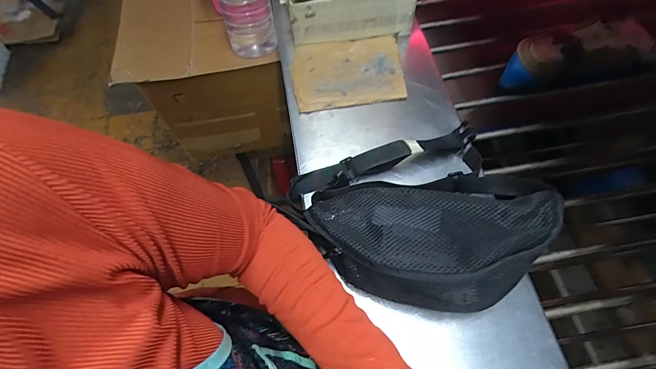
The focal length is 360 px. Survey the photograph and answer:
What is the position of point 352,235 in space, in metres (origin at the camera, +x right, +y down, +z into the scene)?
(0.024, 0.051, 0.358)

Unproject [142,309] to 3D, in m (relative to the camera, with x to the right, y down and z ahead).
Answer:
(-0.089, 0.060, 0.171)

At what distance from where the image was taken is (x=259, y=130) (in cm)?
87.1

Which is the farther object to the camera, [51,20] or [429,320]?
[51,20]

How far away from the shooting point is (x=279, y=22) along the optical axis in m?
0.67

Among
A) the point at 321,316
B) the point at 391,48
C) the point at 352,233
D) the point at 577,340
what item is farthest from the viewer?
the point at 577,340

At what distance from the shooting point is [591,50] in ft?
1.78

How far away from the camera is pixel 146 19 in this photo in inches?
28.50

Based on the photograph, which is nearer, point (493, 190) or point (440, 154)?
point (493, 190)

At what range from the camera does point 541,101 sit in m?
0.59

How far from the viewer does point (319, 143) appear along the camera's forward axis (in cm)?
49.9

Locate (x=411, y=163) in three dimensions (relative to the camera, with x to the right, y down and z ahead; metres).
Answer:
(0.115, -0.029, 0.492)

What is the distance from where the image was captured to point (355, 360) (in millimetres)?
274

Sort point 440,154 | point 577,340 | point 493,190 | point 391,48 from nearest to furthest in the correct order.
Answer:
point 493,190 < point 440,154 < point 391,48 < point 577,340

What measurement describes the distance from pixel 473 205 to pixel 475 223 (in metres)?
0.02

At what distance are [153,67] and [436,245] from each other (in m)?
0.66

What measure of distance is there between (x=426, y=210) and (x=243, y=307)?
0.758 feet

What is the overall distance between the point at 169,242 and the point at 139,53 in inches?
26.26

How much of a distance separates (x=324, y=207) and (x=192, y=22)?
0.60m

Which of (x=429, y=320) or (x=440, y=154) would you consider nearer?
(x=429, y=320)

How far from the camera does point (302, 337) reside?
0.30 m

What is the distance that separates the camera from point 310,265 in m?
0.32

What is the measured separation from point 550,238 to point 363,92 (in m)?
0.32
